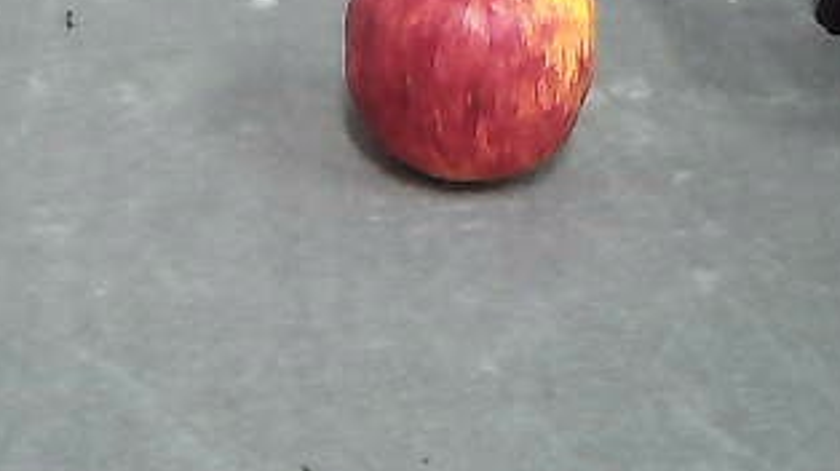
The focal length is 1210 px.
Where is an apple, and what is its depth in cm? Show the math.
Location: (466, 28)
Edge pixels: (346, 60), (595, 60)
Apparent size = 595 − 346 = 249 px
True size ≈ 7.3 cm
Depth = focal length × true size ÷ apparent size = 1210 × 7.3 ÷ 249 = 35.5 cm
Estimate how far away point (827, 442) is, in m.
0.288
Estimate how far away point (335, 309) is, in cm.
32.8
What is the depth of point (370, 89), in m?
0.362
